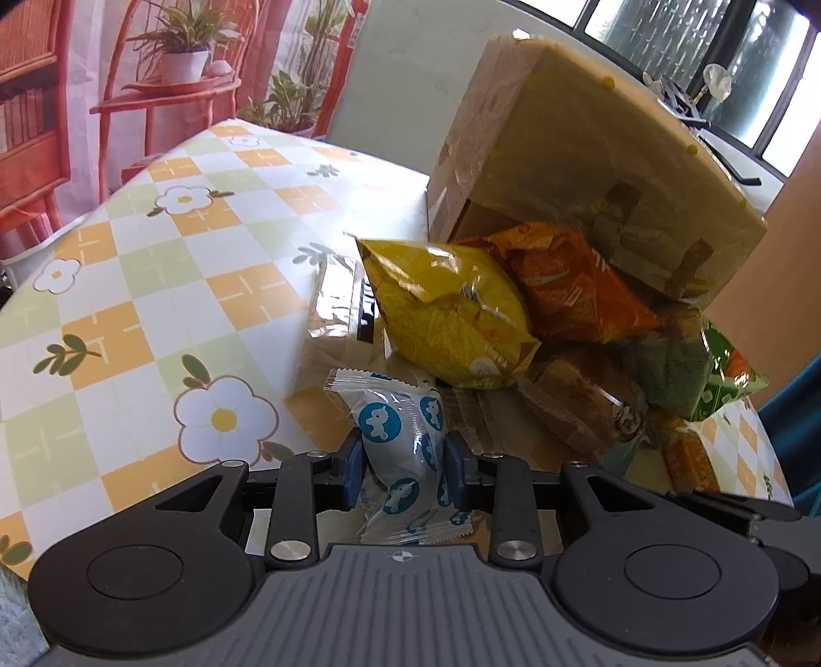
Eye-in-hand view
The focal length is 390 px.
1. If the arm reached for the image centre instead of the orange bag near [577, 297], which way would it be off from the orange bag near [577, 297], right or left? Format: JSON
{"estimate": "left"}
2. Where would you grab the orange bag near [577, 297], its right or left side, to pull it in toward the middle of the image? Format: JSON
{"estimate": "left"}
